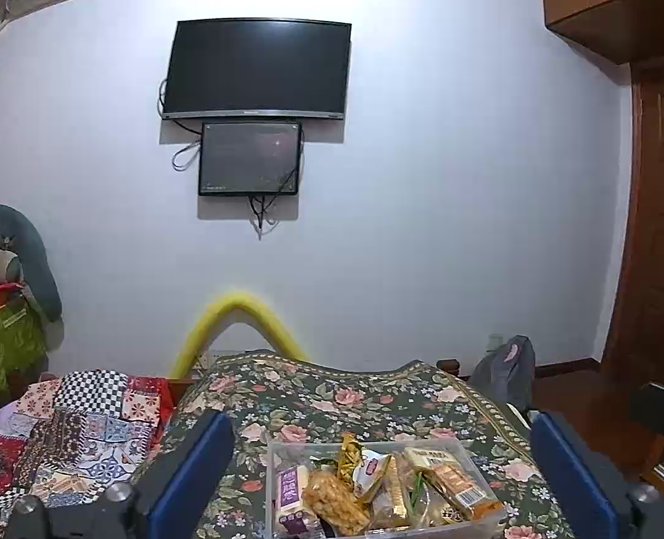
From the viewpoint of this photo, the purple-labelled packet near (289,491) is one foot away.
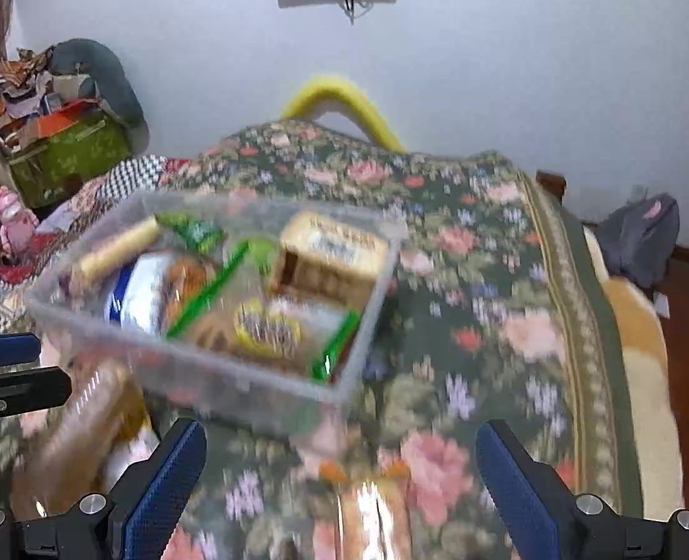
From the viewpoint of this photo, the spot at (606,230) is four feet away.
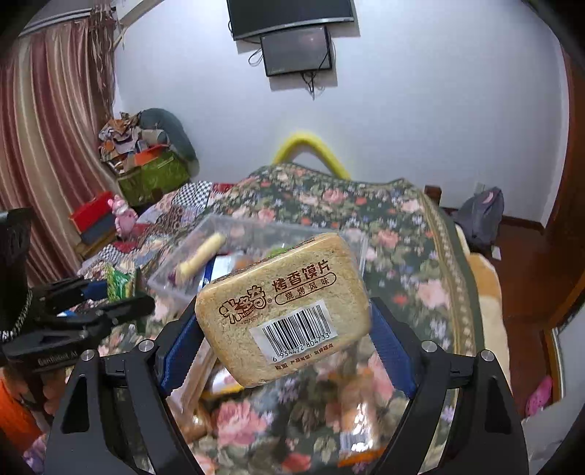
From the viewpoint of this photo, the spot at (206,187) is three feet away.
